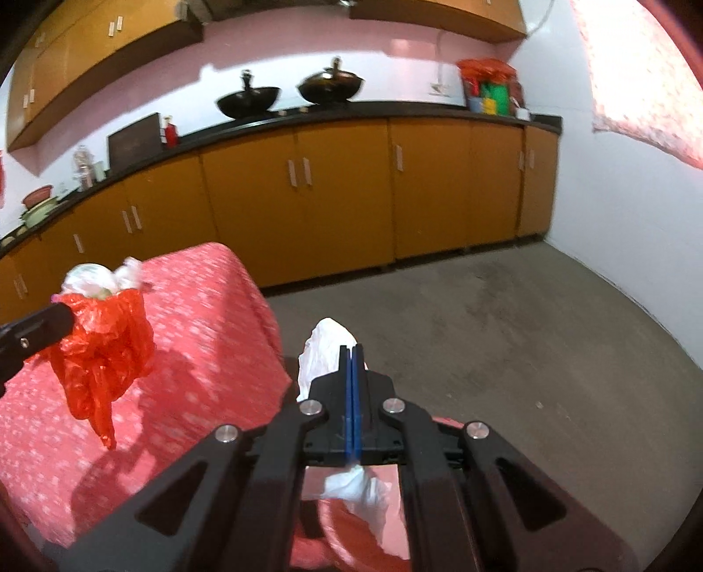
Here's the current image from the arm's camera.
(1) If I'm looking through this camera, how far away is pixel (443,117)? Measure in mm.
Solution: 957 millimeters
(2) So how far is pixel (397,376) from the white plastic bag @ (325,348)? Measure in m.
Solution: 0.696 meters
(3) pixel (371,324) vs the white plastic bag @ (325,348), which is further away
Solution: pixel (371,324)
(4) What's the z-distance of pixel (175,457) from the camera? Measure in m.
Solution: 0.140 meters
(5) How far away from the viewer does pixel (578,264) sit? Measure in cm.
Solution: 119.0 centimeters
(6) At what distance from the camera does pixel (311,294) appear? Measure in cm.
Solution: 122.6 centimeters
